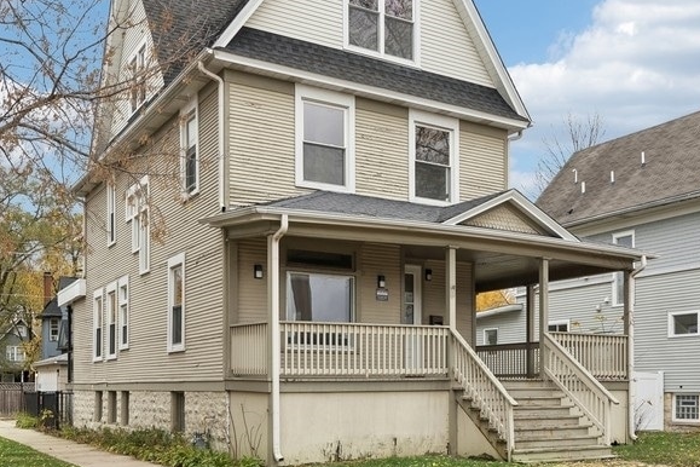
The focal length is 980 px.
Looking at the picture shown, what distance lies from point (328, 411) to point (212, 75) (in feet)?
19.4

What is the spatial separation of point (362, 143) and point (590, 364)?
20.0 feet

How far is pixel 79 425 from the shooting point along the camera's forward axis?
27.7m

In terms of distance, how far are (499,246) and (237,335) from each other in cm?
482

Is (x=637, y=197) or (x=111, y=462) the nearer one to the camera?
(x=111, y=462)

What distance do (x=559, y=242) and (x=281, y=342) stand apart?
5.65m

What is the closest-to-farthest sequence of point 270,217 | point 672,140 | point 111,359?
1. point 270,217
2. point 111,359
3. point 672,140

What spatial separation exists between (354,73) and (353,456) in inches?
277

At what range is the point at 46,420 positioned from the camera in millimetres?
28960

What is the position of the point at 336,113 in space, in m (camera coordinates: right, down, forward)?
(-0.25, -2.25, 18.23)

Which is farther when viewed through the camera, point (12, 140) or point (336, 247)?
point (336, 247)

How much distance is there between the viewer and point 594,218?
97.2ft

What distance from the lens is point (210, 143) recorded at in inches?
687

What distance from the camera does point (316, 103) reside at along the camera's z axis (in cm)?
1794

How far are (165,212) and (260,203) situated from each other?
4119mm

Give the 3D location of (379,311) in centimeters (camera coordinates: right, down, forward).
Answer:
(54, 145, 1826)

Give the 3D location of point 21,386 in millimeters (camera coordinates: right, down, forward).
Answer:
(-14071, 6526, 42803)

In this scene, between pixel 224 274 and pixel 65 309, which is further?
pixel 65 309

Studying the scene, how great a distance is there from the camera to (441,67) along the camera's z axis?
20.1m

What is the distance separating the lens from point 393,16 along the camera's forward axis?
1950cm

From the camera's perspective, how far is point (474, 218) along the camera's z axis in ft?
56.6

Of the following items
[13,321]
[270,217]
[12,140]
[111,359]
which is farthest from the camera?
[13,321]

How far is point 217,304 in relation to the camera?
17100 mm
